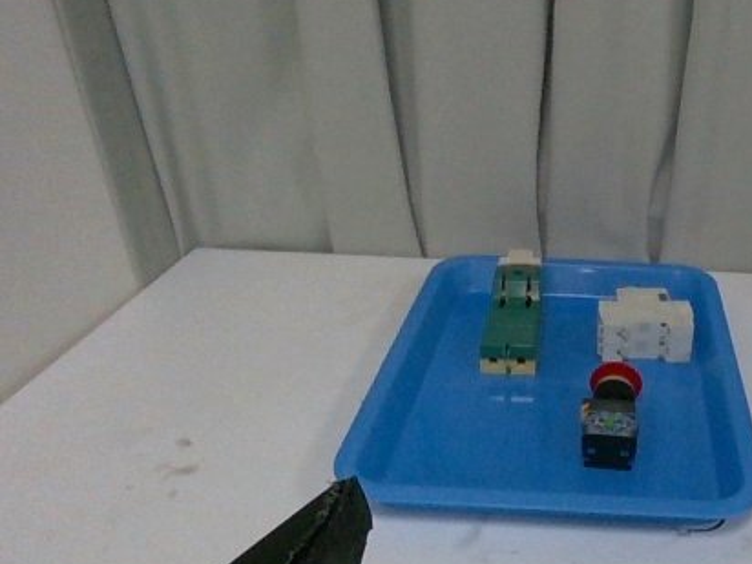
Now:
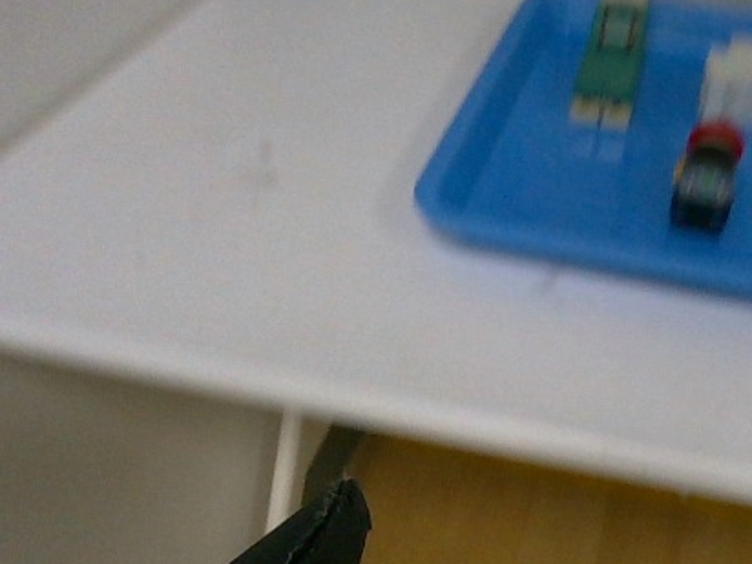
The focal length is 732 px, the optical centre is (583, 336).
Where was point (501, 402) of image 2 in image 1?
out of view
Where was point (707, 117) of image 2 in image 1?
[605, 359]
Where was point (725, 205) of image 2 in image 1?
[631, 437]
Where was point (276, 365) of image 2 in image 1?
out of view
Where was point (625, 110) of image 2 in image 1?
[529, 362]
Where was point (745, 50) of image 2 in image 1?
[630, 297]
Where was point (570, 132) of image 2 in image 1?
[481, 387]
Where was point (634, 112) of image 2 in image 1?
[538, 361]
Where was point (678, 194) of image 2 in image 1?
[586, 433]
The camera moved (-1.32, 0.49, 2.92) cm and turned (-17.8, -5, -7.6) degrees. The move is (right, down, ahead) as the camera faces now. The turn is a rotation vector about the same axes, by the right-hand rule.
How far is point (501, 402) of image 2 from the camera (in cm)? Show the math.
In image 1: out of view, so can't triangulate
Estimated depth ≈ 37.0 cm
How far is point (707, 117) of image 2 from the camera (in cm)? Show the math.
In image 1: (605, 359)
Lens distortion: small
Corrected for the turn = (605, 359) rotated by (17.8, 5, 7.6) degrees = (684, 133)
Disparity in x = 684 - 707 = -23 px
Pixels from centre = 684 - 583 = 101 px
Depth = (focal length * move right - pixels from centre * move ahead) / disparity = (732 * (-1.32) - 101 * 2.92) / (-23) = (-966.24 - 294.92) / (-23) = -1261.16 / (-23) = 54.8 cm
